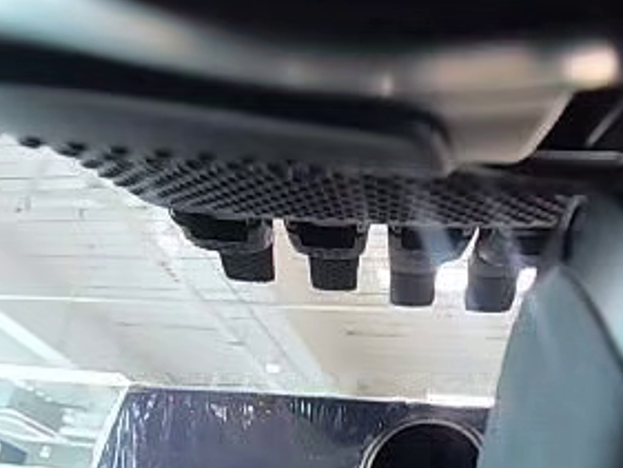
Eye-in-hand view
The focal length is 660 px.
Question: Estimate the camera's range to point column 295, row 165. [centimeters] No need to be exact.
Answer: roughly 6 cm

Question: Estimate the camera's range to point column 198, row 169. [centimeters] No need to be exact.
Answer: roughly 7 cm

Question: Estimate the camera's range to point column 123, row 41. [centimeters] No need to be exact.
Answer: roughly 5 cm

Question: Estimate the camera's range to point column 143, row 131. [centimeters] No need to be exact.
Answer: roughly 6 cm

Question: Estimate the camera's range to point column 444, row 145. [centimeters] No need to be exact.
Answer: roughly 5 cm

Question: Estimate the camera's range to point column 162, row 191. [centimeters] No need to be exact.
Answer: roughly 8 cm

